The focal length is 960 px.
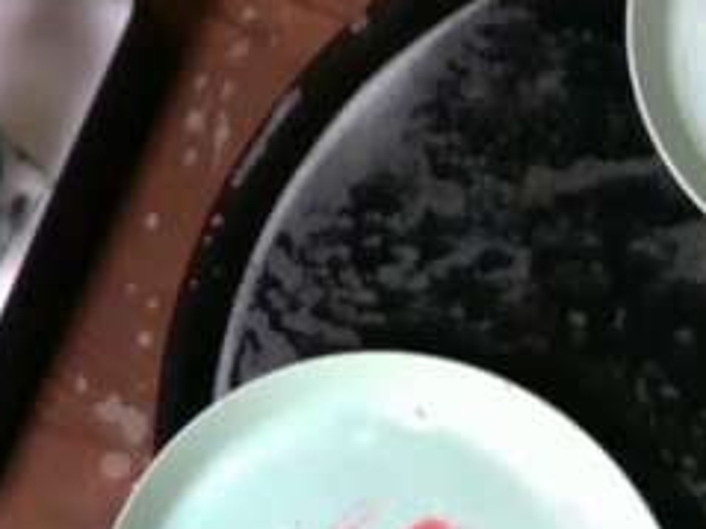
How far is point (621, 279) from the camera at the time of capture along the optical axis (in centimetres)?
31.9

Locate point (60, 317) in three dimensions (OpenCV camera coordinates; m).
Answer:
(-0.126, 0.022, 0.402)

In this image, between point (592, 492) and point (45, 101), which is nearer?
point (592, 492)

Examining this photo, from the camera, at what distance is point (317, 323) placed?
355 millimetres

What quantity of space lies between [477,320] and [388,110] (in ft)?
0.286

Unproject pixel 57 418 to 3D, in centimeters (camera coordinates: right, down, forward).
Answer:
(-12.6, 6.6, 39.5)

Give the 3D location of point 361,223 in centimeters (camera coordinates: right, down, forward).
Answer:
(0.2, -1.5, 35.9)

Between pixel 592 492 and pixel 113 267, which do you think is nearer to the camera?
pixel 592 492

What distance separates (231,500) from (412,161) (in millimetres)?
137

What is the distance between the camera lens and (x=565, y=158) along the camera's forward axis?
13.27 inches

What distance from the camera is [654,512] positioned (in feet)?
0.969

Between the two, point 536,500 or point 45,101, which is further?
point 45,101

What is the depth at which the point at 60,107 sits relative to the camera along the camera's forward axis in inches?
16.40

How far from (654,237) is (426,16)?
11.3cm

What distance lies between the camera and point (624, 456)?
303 mm

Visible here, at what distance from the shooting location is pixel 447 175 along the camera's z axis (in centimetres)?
35.2

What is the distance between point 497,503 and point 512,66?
0.150 m

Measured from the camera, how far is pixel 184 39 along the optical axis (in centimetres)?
42.4

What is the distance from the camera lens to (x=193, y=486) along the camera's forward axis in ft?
1.083

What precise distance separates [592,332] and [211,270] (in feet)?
0.452

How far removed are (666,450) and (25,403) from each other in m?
0.254
